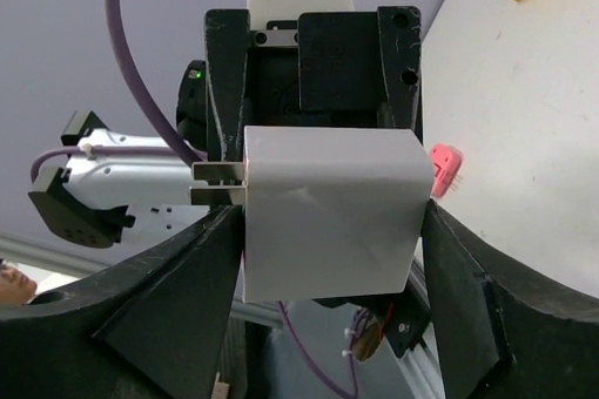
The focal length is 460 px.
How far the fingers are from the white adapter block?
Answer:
0.7 in.
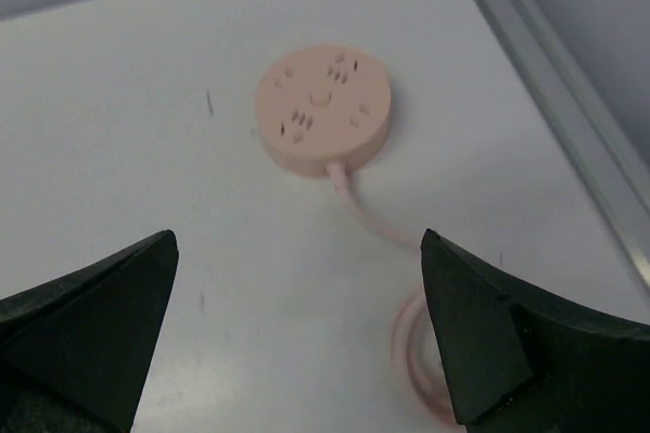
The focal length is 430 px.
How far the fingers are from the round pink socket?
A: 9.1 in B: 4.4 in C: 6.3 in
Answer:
C: 6.3 in
